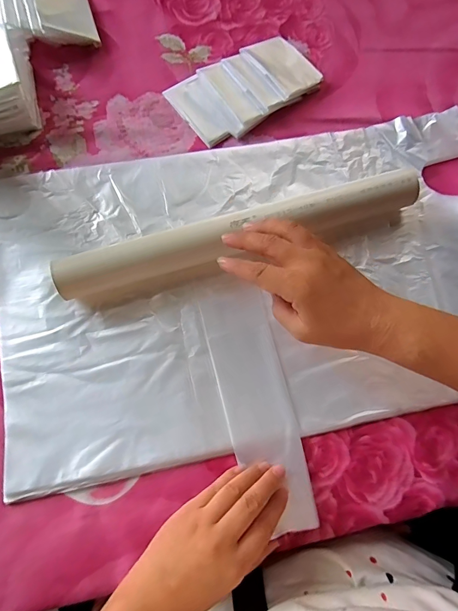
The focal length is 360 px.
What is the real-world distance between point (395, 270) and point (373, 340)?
133 mm

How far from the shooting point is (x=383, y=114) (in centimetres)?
41.5

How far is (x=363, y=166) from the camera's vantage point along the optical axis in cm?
39.2

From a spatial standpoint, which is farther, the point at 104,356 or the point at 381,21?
the point at 381,21

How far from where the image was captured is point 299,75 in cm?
40.8

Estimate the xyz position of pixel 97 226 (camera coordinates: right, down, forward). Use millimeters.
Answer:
(-134, -81, 365)

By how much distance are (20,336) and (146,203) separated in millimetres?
179

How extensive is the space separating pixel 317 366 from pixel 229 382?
8.6 centimetres

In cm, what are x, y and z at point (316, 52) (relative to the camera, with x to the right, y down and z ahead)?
(10.5, -30.4, 42.9)

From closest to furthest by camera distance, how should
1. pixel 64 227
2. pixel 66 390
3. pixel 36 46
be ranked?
pixel 66 390 < pixel 64 227 < pixel 36 46

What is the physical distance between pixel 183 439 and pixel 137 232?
208mm

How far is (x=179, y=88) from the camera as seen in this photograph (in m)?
0.401

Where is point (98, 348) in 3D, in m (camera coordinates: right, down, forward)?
(-0.125, 0.042, 0.342)

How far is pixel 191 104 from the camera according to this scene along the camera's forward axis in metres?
0.399

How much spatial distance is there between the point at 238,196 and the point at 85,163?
17.0cm

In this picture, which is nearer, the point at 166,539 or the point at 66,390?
the point at 166,539

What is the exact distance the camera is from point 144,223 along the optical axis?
0.368 metres

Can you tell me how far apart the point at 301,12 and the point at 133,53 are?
0.214 m

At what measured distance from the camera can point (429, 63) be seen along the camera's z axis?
1.410 ft

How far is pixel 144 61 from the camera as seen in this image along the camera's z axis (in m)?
0.415

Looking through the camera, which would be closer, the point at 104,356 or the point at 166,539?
the point at 166,539

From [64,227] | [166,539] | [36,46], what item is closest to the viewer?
[166,539]

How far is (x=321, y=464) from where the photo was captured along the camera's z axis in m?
0.330
